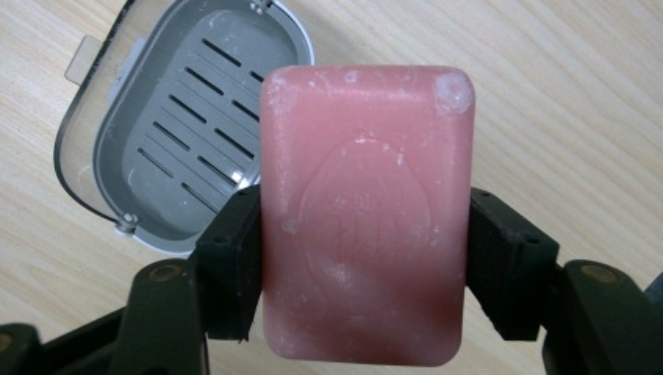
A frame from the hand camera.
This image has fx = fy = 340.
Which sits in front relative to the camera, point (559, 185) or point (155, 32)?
point (155, 32)
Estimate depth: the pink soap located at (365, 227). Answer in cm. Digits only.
8.0
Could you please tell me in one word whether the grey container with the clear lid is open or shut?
Open
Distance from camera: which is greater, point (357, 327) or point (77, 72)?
point (77, 72)
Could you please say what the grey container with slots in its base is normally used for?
It is normally used to hold a bar of soap and let water drain away from it.
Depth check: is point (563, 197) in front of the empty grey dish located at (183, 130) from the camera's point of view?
Nope.
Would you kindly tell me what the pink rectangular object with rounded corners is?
It is a bar of soap.
